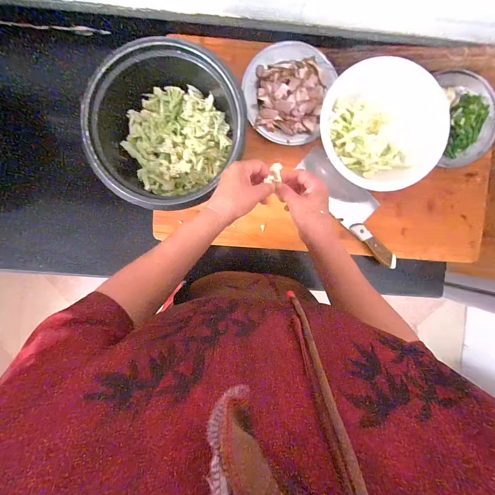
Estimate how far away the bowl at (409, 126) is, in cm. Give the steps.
Edge pixels: (384, 55), (384, 192)
Physical size ≈ 28.9 cm
Size in the image = 192 - 55 = 137 px
Focal length ≈ 260 px
Distance from the camera = focal length * physical size / size in the image = 260 * 28.9 / 137 = 54.8 cm
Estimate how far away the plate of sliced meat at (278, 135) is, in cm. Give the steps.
Edge pixels: (289, 41), (289, 146)
Physical size ≈ 22.5 cm
Size in the image = 146 - 41 = 105 px
Distance from the camera = focal length * physical size / size in the image = 260 * 22.5 / 105 = 55.7 cm
